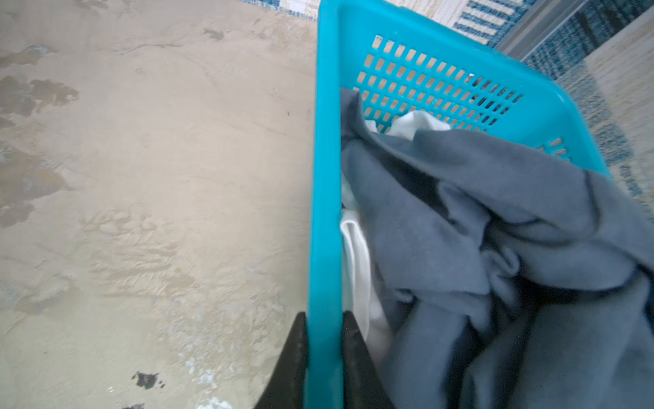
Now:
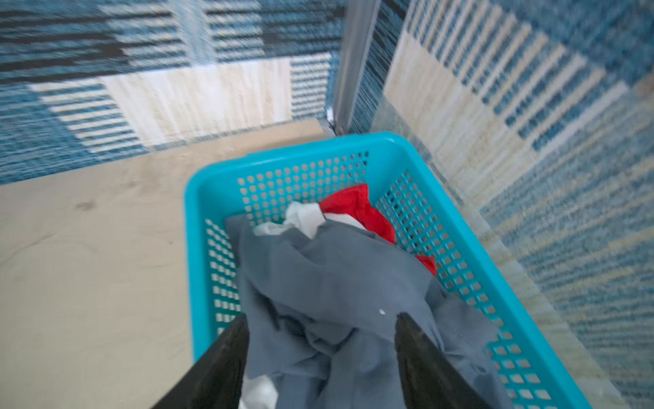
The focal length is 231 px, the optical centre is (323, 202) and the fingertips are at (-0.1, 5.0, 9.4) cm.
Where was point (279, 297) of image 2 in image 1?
[492, 188]
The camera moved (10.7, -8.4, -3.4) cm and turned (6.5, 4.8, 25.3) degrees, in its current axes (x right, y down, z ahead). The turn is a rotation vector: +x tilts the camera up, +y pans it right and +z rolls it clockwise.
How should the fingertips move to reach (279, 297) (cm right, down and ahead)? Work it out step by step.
In image 1: (492, 188)
Lens distortion: small
With the camera's turn undone = (492, 188) rotated by (-6.5, -4.8, -25.3) degrees = (447, 151)
Parallax in x = 447 - 279 = 168 px
Pixels from centre = 447 - 323 = 124 px
Depth = (focal length * move right - pixels from centre * move ahead) / parallax = (231 * 10.7 - 124 * (-3.4)) / 168 = (2471.7 - (-421.6)) / 168 = 2893.3 / 168 = 17.2 cm
Right of the camera: about -3.2 cm
Down from the camera: about 6.6 cm
Offset = (right, down, depth) - fingertips = (-3.2, 6.6, 17.2) - (-0.1, 5.0, 9.4) = (-3.1, 1.6, 7.8) cm
Between the fingers? no
